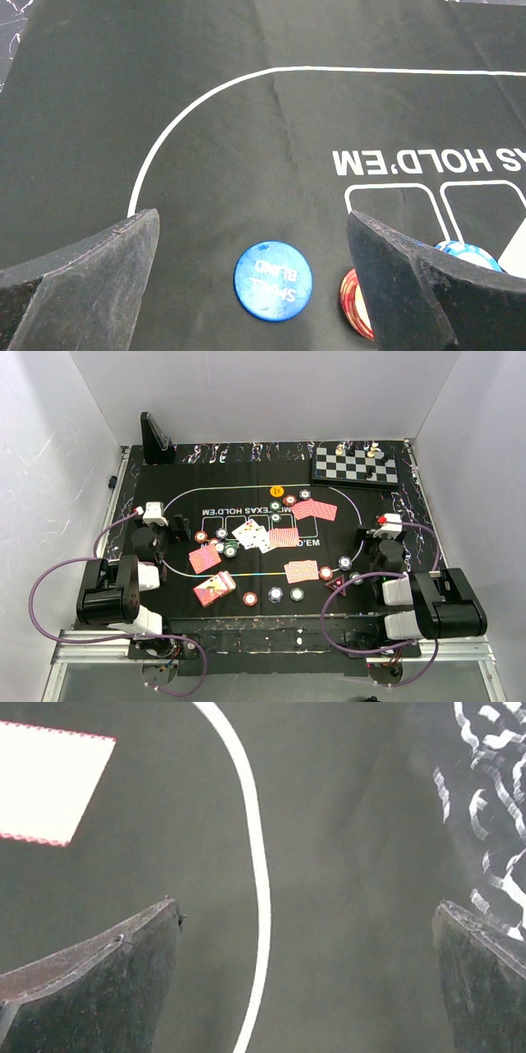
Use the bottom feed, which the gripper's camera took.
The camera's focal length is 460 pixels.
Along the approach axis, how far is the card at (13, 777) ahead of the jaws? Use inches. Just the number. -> 4.0
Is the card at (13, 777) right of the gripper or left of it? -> left
